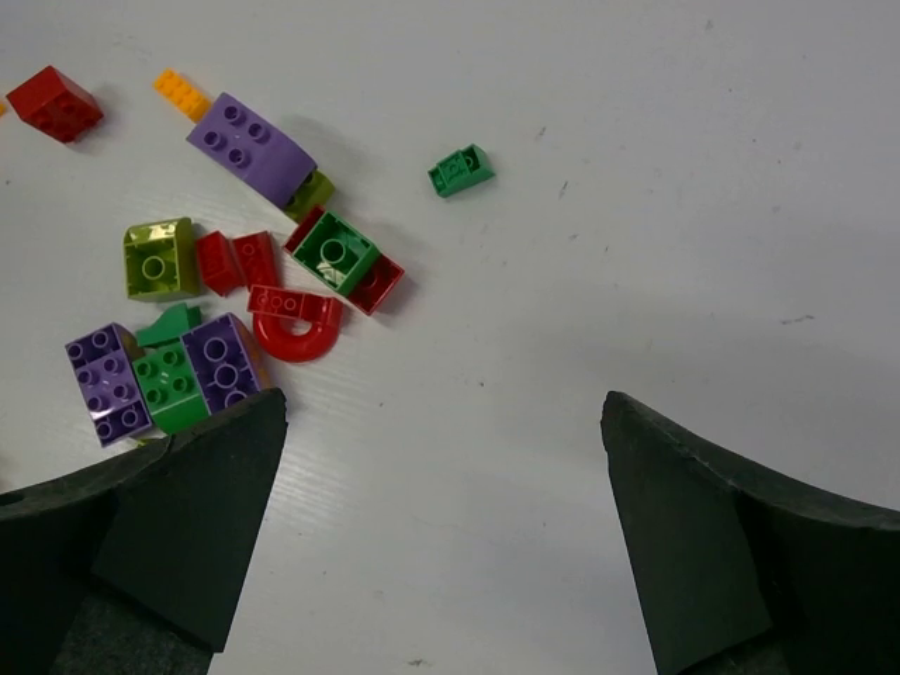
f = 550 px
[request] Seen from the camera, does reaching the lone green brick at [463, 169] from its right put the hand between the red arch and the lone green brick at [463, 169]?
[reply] no
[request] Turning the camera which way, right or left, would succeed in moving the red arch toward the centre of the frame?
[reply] left
